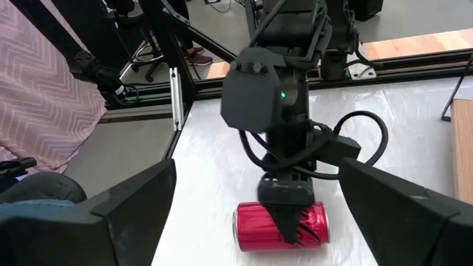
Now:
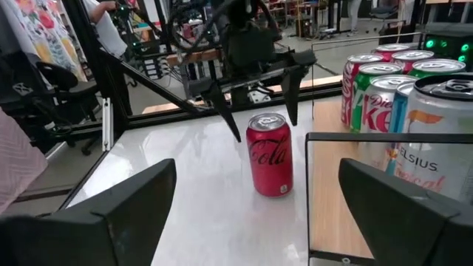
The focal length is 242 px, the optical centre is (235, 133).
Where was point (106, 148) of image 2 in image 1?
[177, 128]
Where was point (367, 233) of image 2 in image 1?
on the gripper
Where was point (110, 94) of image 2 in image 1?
[177, 63]
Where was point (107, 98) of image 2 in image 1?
[174, 68]
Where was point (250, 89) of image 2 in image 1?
[346, 61]
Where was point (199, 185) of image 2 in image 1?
hidden
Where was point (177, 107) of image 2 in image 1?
hidden
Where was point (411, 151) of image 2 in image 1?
out of view
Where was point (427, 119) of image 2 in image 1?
out of view
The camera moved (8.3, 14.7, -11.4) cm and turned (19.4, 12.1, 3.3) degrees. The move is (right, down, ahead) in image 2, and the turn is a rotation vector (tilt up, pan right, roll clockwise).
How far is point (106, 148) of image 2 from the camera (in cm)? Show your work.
Match in image 1: (177, 128)
Lens distortion: small
With the camera's turn undone = (177, 128) rotated by (-19.4, -12.1, -3.3) degrees = (116, 222)
Shift in y = 222 - 148 = 74 px
Pixels from centre = 222 - 133 = 89 px
Depth = (focal length * move down - pixels from centre * move ahead) / shift = (242 * 14.7 - 89 * (-11.4)) / 74 = (3557.4 - (-1014.6)) / 74 = 4572 / 74 = 61.8 cm
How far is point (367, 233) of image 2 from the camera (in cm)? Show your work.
Match in image 1: it moves with the camera, so can't triangulate
Depth: about 8.8 cm
